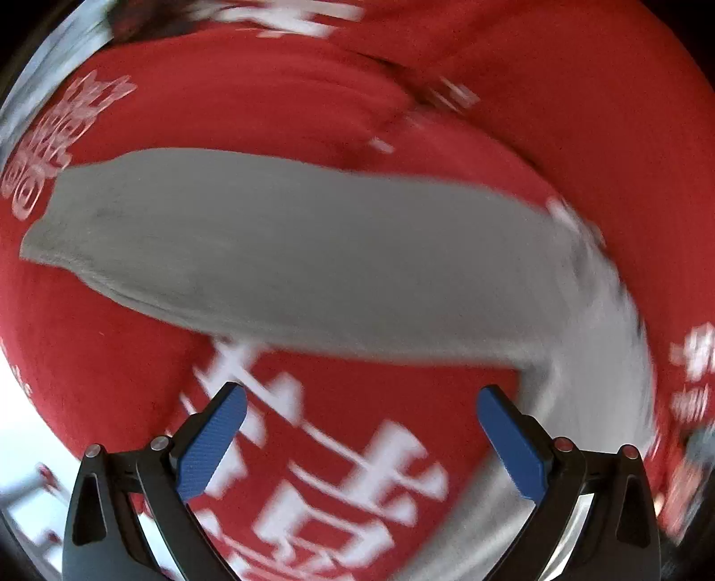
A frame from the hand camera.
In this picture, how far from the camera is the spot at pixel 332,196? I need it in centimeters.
19.7 cm
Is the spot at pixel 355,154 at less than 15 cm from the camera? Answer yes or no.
no
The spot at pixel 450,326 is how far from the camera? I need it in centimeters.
18.2 cm
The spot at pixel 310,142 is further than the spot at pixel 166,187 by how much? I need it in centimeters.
4.5 cm
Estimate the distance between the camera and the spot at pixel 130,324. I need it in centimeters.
14.9 cm
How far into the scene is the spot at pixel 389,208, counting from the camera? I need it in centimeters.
20.2 cm
